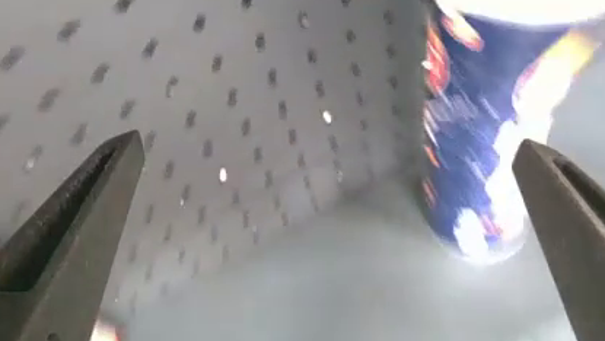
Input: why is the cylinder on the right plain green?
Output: It isn't, it's mostly dark blue with colorful graphics
Input: Which is more close to camera, the spot at pixel x=118, y=31 or the spot at pixel x=376, y=146?
Output: The spot at pixel x=118, y=31
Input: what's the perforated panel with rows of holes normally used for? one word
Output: Hanging
Input: i need the depth for the spot at pixel x=279, y=299
Write numbers in words.
Output: Three hundred twenty-six millimetres
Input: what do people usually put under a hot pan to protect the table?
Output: A trivet or pot holder
Input: whats closer to the camera the spot at pixel x=602, y=214 or the spot at pixel x=21, y=203
Output: The spot at pixel x=602, y=214
Input: I want the one farther from the camera, the spot at pixel x=424, y=198 or the chip can seen at x=509, y=85.
Output: The spot at pixel x=424, y=198
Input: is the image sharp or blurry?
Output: Blurry, especially beyond the gripper
